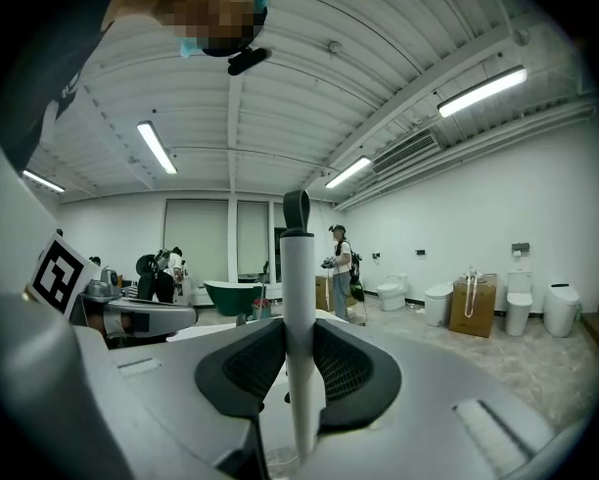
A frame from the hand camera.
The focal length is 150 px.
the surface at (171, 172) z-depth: 5.9 ft
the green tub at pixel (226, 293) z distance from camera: 7.6 ft
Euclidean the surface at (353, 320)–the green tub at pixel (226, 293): 7.0 ft
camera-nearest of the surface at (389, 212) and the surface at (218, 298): the surface at (218, 298)
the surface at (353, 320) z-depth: 6.7 ft
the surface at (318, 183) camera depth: 10.8 ft
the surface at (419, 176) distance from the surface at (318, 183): 6.9 ft
